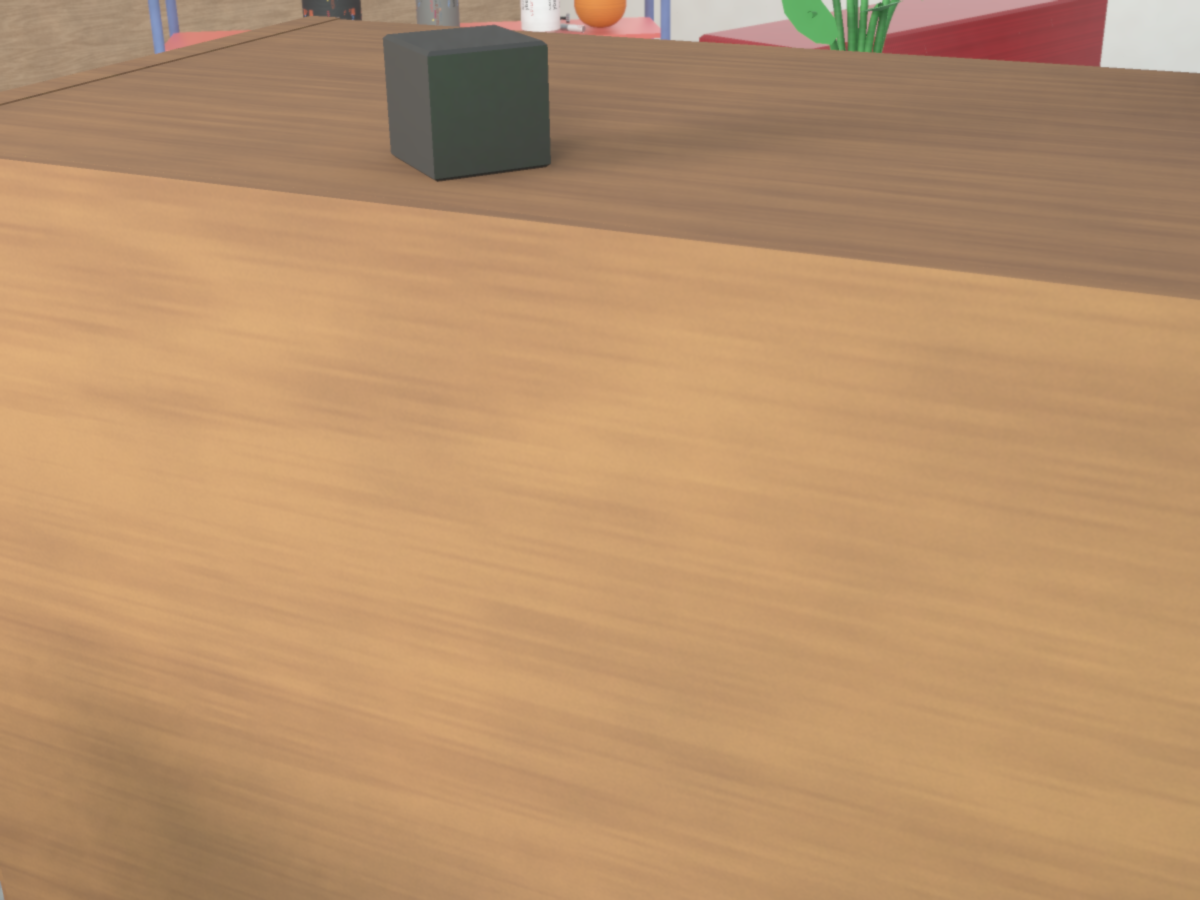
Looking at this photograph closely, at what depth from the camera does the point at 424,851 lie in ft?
1.204

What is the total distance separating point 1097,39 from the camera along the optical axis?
6.726 feet

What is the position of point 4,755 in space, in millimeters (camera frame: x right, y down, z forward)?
(-167, 86, 426)

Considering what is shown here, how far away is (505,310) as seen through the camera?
0.976 feet

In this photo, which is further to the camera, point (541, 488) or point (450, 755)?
point (450, 755)

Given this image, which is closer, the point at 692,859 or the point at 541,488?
the point at 541,488

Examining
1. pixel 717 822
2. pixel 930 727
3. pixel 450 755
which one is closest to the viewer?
pixel 930 727

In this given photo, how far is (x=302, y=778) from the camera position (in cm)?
37.6

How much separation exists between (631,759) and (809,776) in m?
0.040

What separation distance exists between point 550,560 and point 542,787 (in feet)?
0.193

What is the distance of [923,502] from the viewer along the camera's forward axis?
27.5cm

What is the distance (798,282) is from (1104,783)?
0.109m

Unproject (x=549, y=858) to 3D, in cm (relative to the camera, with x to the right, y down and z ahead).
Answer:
(-1.2, 9.4, 35.0)

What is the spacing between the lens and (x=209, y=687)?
1.240 ft

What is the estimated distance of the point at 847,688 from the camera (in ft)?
0.974

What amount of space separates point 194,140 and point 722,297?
0.483 feet

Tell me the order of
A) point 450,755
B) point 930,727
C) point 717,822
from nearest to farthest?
point 930,727
point 717,822
point 450,755

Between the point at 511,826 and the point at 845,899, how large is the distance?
0.080 m

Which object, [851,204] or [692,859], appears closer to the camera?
[851,204]

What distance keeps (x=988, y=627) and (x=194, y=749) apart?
212mm

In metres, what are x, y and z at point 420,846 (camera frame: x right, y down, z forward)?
(-0.043, 0.096, 0.367)

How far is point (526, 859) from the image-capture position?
35.3 cm

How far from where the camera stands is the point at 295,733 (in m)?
0.371
